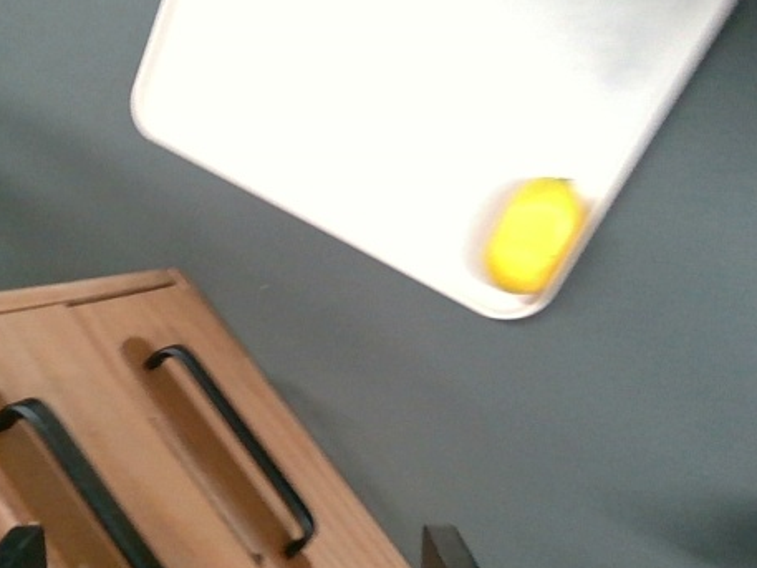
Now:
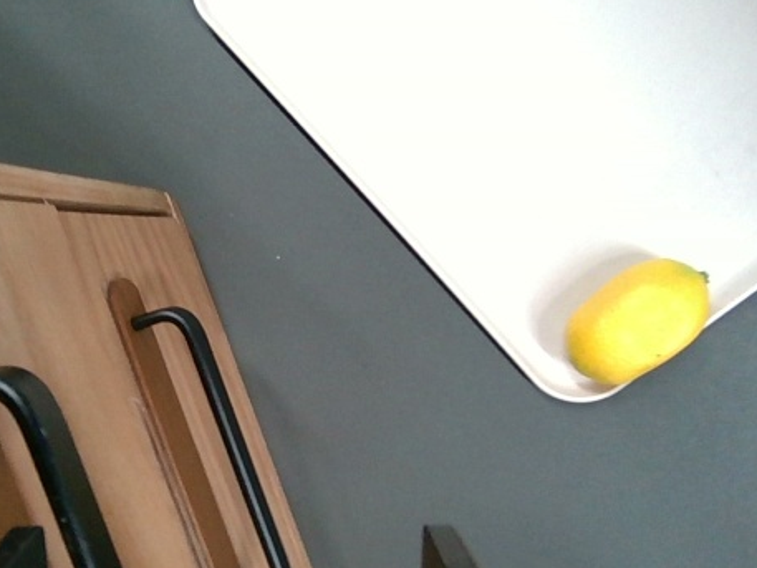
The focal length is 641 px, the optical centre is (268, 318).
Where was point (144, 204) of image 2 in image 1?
[148, 283]
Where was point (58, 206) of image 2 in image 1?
[70, 303]
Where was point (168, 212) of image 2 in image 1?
[174, 282]
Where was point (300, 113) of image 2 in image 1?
[240, 176]
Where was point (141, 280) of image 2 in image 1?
[153, 335]
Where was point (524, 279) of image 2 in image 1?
[445, 235]
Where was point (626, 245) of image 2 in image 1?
[513, 179]
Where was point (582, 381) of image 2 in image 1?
[520, 298]
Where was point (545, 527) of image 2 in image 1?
[547, 431]
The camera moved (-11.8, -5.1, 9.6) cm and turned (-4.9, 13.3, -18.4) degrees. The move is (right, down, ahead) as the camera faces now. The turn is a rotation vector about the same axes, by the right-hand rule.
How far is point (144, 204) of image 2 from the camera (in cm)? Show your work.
Match in image 1: (148, 283)
Lens distortion: small
Corrected for the turn = (148, 283) rotated by (4.9, -13.3, 18.4) degrees = (13, 159)
Parallax in x = 13 - 144 = -131 px
Pixels from centre = 13 - 268 = -255 px
Depth = (focal length * move right - pixels from centre * move ahead) / parallax = (641 * (-11.8) - (-255) * 9.6) / (-131) = (-7563.8 - (-2448)) / (-131) = -5115.8 / (-131) = 39.1 cm
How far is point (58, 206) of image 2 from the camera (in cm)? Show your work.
Match in image 1: (70, 303)
Lens distortion: small
Corrected for the turn = (70, 303) rotated by (4.9, -13.3, 18.4) degrees = (-83, 149)
Parallax in x = -83 - 58 = -141 px
Pixels from centre = -83 - 268 = -351 px
Depth = (focal length * move right - pixels from centre * move ahead) / parallax = (641 * (-11.8) - (-351) * 9.6) / (-141) = (-7563.8 - (-3369.6)) / (-141) = -4194.2 / (-141) = 29.7 cm
